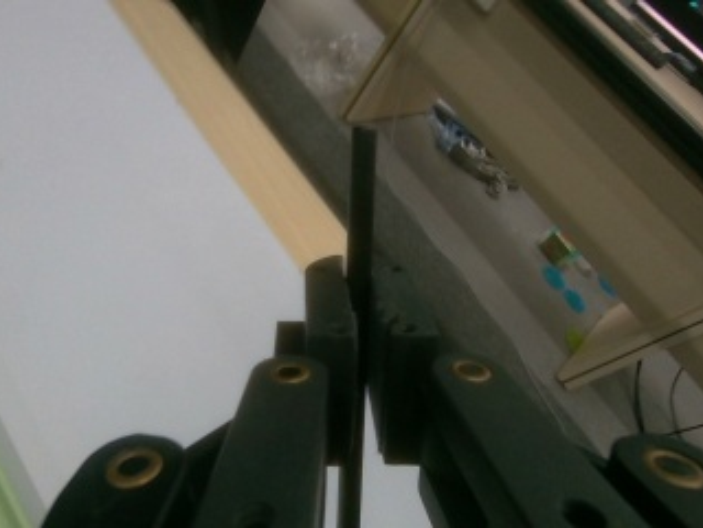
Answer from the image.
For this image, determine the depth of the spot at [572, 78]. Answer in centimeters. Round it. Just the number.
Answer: 146
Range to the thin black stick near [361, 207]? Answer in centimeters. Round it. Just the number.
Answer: 9
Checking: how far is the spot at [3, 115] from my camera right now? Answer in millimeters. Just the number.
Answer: 329
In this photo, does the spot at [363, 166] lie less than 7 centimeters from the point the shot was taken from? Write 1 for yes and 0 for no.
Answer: 0
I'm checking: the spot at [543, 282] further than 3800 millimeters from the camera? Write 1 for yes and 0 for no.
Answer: 0
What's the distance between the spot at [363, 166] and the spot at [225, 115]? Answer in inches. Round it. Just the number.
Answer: 17
